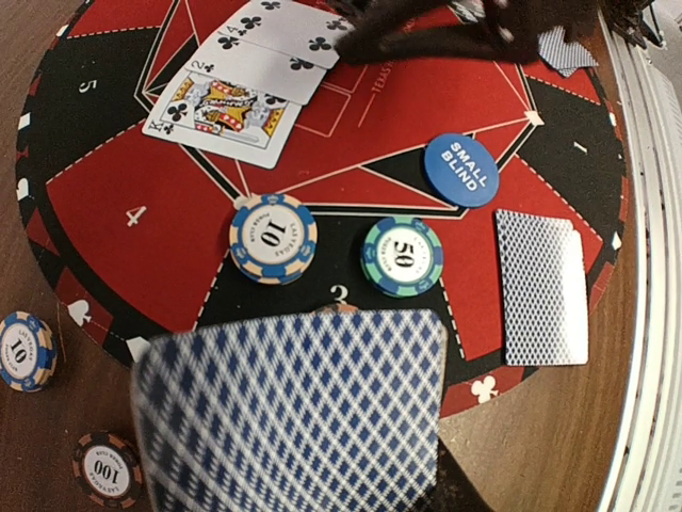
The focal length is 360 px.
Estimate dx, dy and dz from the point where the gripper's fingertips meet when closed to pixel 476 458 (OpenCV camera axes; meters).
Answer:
(0.065, 0.048, 0.070)

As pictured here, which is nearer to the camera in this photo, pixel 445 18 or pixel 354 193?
pixel 354 193

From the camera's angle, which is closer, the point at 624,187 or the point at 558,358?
the point at 558,358

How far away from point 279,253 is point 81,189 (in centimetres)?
12.6

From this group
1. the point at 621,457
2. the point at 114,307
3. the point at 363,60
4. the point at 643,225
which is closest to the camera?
the point at 363,60

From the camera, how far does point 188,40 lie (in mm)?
194

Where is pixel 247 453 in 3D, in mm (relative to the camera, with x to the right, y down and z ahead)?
(-15, 27, 46)

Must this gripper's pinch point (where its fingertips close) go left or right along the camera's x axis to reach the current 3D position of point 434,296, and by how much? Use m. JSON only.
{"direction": "right", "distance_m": 0.041}

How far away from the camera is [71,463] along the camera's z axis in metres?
0.129

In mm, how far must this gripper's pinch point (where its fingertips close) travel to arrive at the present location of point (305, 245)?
93

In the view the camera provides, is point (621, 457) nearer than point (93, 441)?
No

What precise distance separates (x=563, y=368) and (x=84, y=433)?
268mm

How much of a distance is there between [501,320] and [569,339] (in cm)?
5.0

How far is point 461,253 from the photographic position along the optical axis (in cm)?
18.6

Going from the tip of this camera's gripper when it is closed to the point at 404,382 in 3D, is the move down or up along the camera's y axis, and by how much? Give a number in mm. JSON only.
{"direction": "up", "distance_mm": 32}

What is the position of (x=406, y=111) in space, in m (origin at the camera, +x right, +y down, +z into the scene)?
(0.034, -0.094, 0.203)

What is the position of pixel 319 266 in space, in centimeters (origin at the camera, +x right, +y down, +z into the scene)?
(-1.5, 0.0, 17.2)

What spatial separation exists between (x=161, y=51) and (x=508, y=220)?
24.9 centimetres

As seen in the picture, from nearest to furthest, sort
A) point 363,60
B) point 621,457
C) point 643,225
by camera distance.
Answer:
point 363,60
point 621,457
point 643,225

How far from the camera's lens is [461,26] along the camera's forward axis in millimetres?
113

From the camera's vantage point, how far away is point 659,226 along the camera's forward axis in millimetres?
227

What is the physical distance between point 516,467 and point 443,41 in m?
0.212

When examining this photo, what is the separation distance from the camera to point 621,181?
226mm

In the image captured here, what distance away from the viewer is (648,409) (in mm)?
187

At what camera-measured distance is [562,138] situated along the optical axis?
223 mm

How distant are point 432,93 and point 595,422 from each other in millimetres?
237

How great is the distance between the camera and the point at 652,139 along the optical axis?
0.840 ft
